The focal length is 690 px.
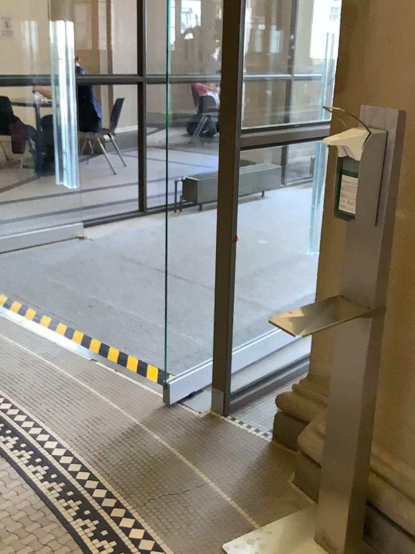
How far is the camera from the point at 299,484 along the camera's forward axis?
2433 mm

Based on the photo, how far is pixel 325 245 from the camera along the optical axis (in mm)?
2110

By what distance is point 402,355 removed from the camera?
2.04 meters

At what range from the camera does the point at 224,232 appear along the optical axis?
104 inches

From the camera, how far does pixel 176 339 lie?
365cm

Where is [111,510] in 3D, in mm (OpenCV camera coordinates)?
(-317, 772, 2307)

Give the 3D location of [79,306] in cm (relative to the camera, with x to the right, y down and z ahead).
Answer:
(-73, 17, 400)

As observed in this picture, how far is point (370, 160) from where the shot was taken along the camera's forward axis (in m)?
1.69

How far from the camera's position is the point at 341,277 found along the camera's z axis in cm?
191

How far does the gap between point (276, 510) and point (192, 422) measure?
65cm

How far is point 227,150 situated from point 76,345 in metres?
1.46

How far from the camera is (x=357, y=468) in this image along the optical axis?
80.5 inches

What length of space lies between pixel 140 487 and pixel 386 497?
2.78 feet

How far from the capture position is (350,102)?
223 centimetres

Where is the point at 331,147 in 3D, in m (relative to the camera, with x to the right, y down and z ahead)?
(0.32, -0.33, 1.75)

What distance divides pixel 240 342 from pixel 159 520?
1.43 metres
